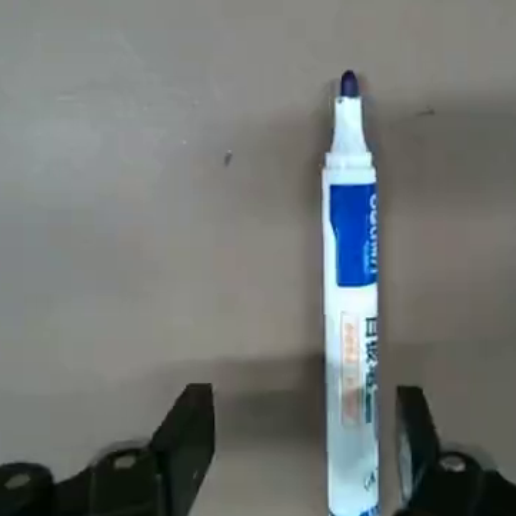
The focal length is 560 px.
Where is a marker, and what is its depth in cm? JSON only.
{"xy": [350, 179], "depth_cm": 14.9}
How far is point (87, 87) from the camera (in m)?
0.158
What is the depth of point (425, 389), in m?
0.170
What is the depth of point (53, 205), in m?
0.163
